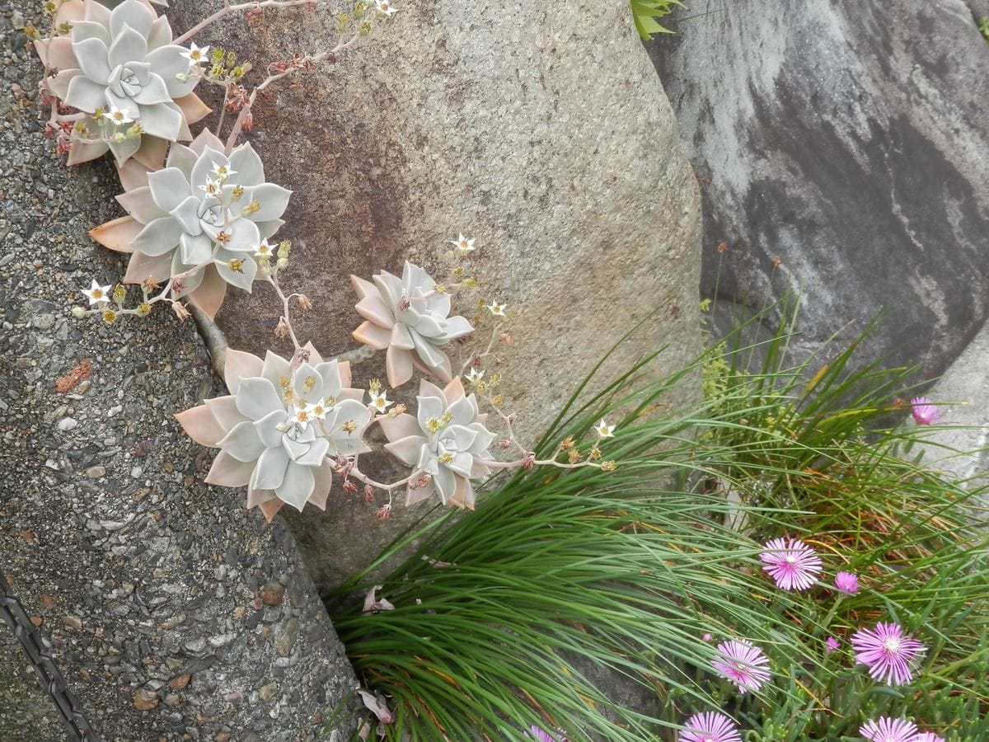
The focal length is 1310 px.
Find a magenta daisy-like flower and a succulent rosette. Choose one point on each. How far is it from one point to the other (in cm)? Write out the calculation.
Magenta daisy-like flower: at (886, 652), depth ≈ 82.6 cm
Succulent rosette: at (198, 219), depth ≈ 68.8 cm
Gap in the image plane ≈ 47.7 cm
Depth gap = 82.6 - 68.8 = 13.8 cm
Straight-line distance = √(gap in the image plane² + depth gap²) = √(47.7² + 13.8²) = 49.7 cm
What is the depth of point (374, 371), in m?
0.82
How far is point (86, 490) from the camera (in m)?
0.69
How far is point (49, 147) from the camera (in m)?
0.67
